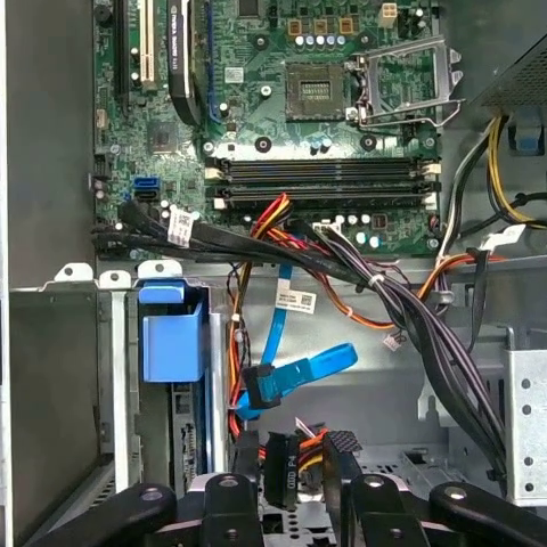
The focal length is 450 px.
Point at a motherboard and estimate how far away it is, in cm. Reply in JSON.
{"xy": [235, 103], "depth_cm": 32.4}
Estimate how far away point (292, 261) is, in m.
0.26
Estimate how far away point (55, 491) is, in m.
0.24
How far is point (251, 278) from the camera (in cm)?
33.3
